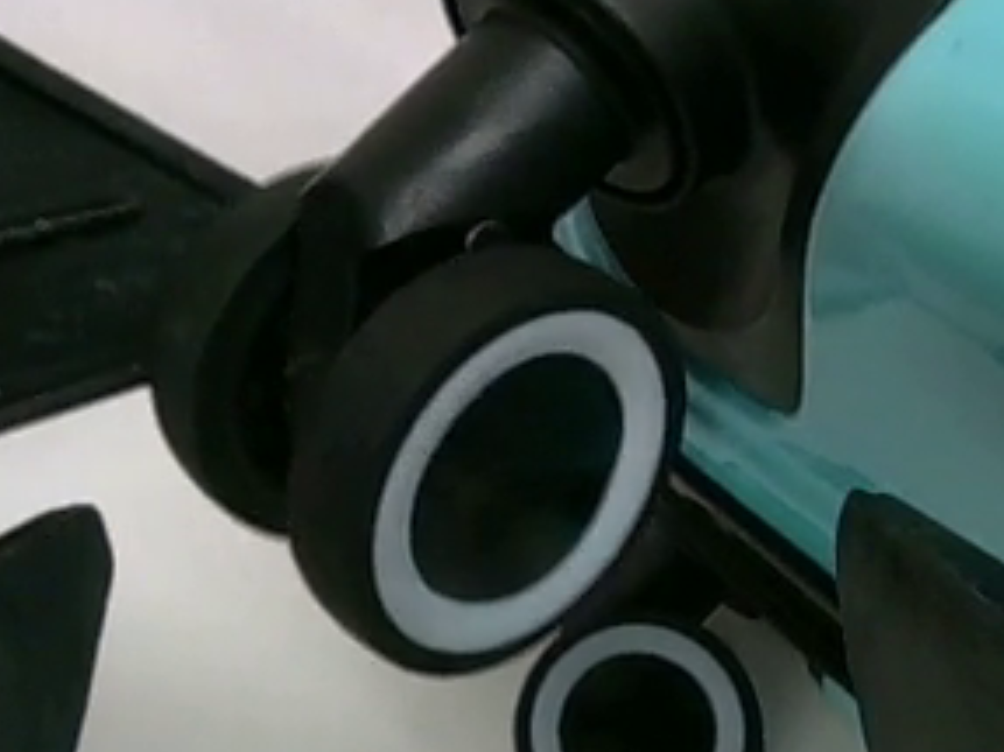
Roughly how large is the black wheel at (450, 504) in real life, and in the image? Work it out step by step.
Actual size ≈ 5.3 cm
Opposite edges: (360, 639), (603, 276)
Apparent size = √((603 − 360)² + (639 − 276)²) = 437 px
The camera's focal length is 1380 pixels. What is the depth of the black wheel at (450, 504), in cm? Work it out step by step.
Distance from the camera = focal length × actual size / apparent size = 1380 × 5.3 / 437 = 16.7 cm
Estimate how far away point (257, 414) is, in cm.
17.9
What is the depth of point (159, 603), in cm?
37.7
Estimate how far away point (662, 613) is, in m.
0.34
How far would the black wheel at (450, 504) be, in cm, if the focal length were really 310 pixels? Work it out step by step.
Distance from the camera = focal length × actual size / apparent size = 310 × 5.3 / 437 = 3.8 cm
